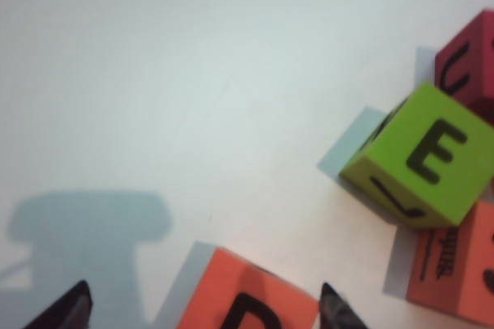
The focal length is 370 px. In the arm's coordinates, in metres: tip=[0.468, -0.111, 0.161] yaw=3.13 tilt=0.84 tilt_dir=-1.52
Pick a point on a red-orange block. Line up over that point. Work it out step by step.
Red-orange block: at (453, 268)
Going straight down, the gripper lands at: (227, 287)
Gap right in the image ≈ 0.100 m
Gap up in the image ≈ 0.009 m
Image right, in the arm's axes = (cos(yaw), sin(yaw)) = (cos(3.13), sin(3.13)) = (-1.000, 0.012)
Image up, in the arm's axes = (-sin(yaw), cos(yaw)) = (-0.012, -1.000)
Move = gap right · image right + gap up · image up = 0.100 · (-1.000, 0.012) + 0.009 · (-0.012, -1.000) = (-0.100, -0.008) m
Goal = tip + move = (0.468, -0.111) + (-0.100, -0.008) = (0.368, -0.119) m
Length of the move = √((-0.100)² + (-0.008)²) = 0.100 m
Lined up already (within 0.02 m)? 0.100 ≥ 0.02, so no
